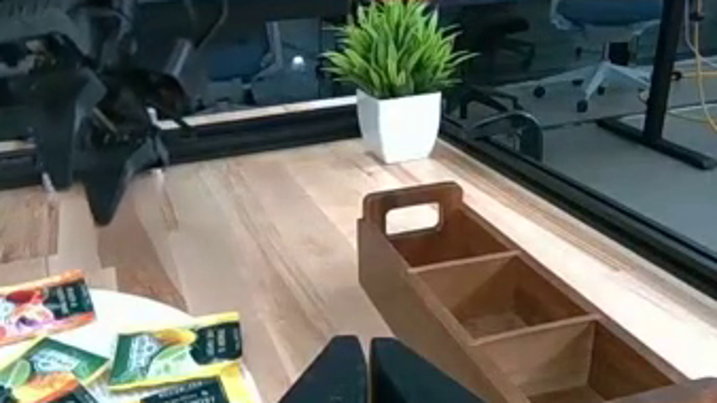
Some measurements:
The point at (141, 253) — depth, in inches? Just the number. 20.7
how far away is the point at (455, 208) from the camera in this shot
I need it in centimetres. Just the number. 46.6
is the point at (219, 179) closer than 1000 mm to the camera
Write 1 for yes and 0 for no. 1
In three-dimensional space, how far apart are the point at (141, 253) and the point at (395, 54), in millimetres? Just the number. 309
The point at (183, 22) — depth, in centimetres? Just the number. 54.0
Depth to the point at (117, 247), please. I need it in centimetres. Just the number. 54.1
